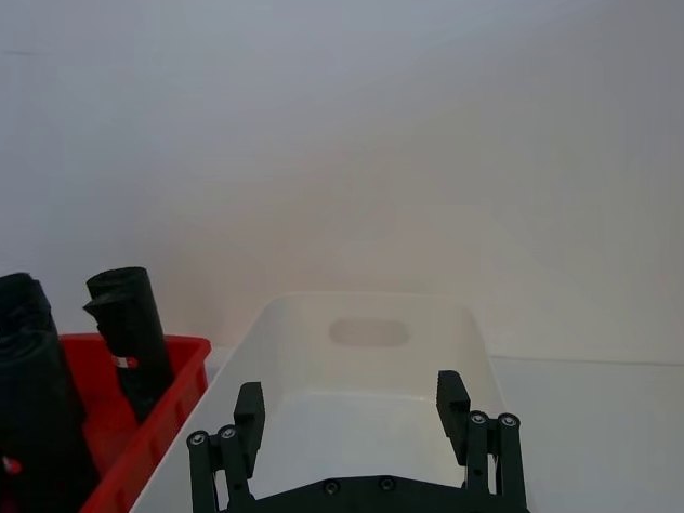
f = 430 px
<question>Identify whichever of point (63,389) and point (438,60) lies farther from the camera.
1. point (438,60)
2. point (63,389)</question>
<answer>1</answer>
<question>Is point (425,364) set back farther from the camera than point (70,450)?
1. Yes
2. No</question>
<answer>1</answer>
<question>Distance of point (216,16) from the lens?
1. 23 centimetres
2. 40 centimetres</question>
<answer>2</answer>
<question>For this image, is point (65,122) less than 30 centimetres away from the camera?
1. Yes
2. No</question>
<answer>2</answer>
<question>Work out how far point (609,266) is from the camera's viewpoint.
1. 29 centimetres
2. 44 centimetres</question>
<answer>2</answer>
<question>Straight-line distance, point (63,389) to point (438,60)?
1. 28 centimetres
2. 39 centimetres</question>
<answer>2</answer>
